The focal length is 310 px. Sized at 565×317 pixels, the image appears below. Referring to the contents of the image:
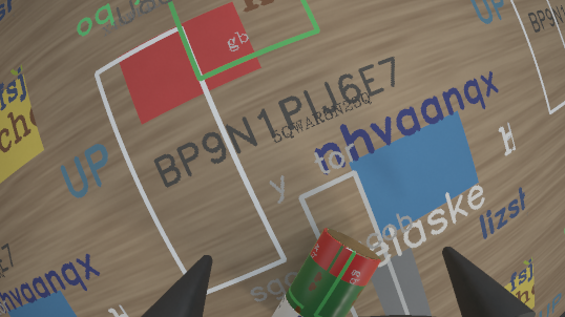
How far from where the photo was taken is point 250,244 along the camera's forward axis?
124 millimetres

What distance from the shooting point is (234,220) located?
12.3cm

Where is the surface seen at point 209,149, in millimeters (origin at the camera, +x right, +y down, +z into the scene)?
(-29, -4, 120)

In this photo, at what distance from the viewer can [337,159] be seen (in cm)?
12.4

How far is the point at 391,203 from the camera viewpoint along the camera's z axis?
127 mm

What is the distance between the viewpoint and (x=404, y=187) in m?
0.127

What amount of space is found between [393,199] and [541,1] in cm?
16.7

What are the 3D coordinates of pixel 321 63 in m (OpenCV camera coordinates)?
(0.016, -0.039, 0.120)

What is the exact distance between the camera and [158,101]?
0.117 metres

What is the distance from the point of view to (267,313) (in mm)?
127

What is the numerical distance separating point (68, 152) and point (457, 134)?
179 millimetres

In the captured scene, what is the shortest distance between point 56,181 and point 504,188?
8.83 inches

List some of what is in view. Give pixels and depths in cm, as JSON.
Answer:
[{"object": "battery", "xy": [327, 281], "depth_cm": 10.2}]

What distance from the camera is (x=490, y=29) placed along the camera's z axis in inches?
4.93

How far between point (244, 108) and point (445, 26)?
10.3 cm
